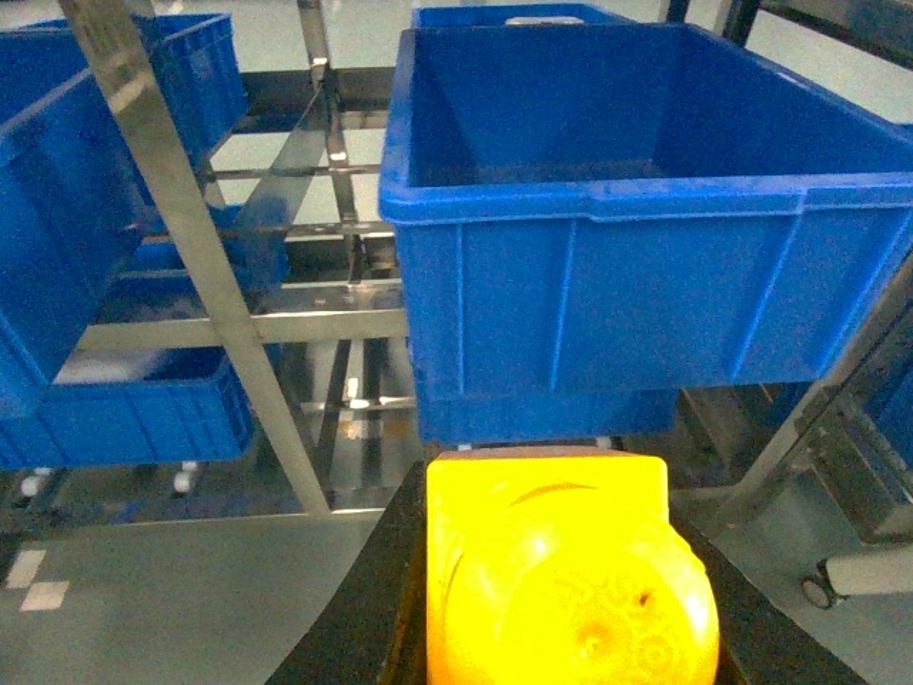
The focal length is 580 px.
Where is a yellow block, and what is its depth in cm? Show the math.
Location: (564, 594)
Edges: (427, 565), (704, 565)
Size in pixels = 704 - 427 = 277 px
True size ~ 3.2 cm
Distance from the camera = focal length * true size / size in pixels = 580 * 3.2 / 277 = 6.7 cm
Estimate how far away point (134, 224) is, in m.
0.589
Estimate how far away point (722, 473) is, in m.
0.892
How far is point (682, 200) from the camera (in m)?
0.302
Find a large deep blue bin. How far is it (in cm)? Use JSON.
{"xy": [642, 214], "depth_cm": 30.4}
